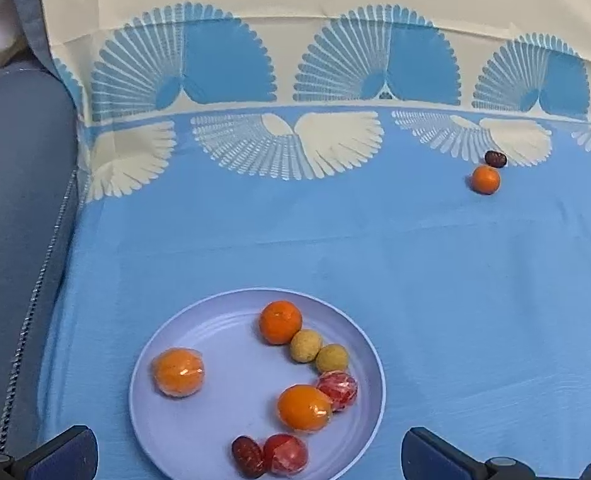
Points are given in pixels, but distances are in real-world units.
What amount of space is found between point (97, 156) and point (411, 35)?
506 mm

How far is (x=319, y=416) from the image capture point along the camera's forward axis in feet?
1.05

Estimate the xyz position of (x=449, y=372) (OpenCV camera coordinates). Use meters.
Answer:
(0.136, 0.111, 0.381)

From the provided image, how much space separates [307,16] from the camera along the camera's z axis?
635mm

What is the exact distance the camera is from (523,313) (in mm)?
431

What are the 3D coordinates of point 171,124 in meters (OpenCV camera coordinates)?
(-0.177, -0.174, 0.658)

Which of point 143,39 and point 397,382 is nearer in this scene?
point 397,382

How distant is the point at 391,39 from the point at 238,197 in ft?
1.17

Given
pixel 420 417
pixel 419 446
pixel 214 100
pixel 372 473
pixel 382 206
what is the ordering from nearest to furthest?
1. pixel 419 446
2. pixel 372 473
3. pixel 420 417
4. pixel 382 206
5. pixel 214 100

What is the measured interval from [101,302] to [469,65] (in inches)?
25.94

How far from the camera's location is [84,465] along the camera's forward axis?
115 millimetres

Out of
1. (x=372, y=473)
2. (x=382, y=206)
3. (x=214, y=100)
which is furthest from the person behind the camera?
(x=214, y=100)

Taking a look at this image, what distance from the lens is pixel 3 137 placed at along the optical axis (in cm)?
44.6

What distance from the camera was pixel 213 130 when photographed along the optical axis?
0.67 metres

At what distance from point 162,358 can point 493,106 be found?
69.0 centimetres

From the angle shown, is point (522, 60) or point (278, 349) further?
point (522, 60)

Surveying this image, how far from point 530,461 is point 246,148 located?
520mm

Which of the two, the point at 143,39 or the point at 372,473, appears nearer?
the point at 372,473

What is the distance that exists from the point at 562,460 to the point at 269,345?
0.901 feet

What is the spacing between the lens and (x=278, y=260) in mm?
491

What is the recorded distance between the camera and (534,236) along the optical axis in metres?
0.52

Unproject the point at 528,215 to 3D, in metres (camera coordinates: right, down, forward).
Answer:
(0.298, -0.041, 0.550)

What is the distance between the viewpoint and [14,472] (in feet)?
0.27
